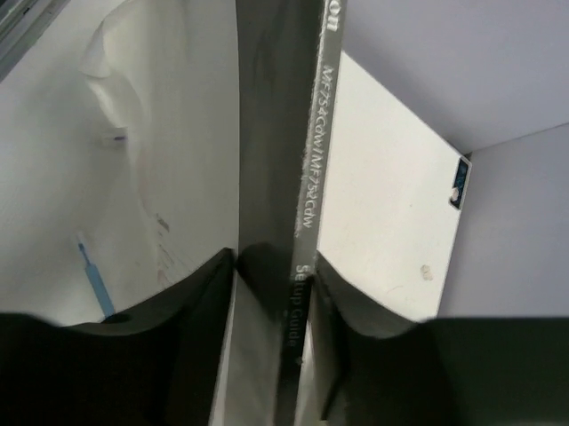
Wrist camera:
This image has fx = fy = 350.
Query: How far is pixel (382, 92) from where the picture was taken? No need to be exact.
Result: 62 centimetres
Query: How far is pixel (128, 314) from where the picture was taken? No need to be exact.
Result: 8 centimetres
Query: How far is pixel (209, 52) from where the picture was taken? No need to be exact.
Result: 15 centimetres
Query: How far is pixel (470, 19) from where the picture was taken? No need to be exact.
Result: 51 centimetres
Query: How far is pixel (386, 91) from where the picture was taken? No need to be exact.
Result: 63 centimetres
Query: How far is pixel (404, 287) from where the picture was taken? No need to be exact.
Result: 59 centimetres
